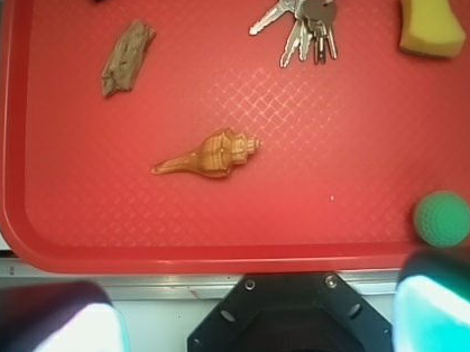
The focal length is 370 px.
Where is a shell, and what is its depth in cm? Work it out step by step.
Position in the image: (210, 155)
Opposite edges: (199, 146), (217, 177)
Size in the image = √((217 - 199)² + (177 - 146)²) = 36 px
True size ≈ 2.5 cm
Depth = focal length × true size / size in the image = 370 × 2.5 / 36 = 25.7 cm
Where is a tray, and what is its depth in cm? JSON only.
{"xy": [15, 181], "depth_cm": 27.2}
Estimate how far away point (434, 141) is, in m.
0.286
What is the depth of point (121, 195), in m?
0.279
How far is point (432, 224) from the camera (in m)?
0.259
